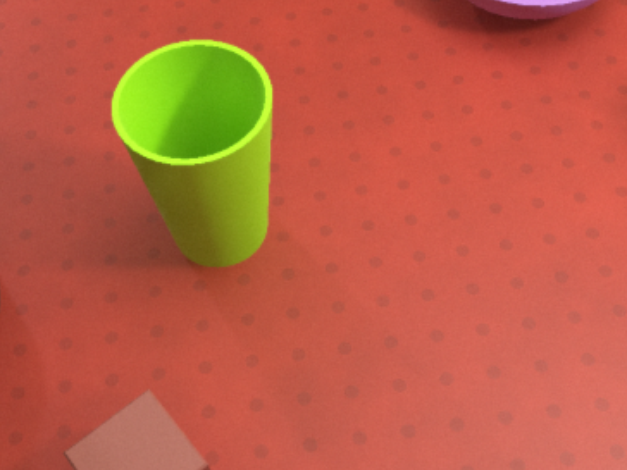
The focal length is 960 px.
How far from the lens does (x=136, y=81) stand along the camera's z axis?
44.1cm

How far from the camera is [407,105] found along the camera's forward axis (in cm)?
55.4

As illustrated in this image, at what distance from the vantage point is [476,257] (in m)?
0.50

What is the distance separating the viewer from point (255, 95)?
0.45m

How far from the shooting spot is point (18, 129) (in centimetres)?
55.7

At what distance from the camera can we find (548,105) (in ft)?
1.80

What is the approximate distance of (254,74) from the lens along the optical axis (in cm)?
43.9

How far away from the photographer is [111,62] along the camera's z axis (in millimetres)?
582
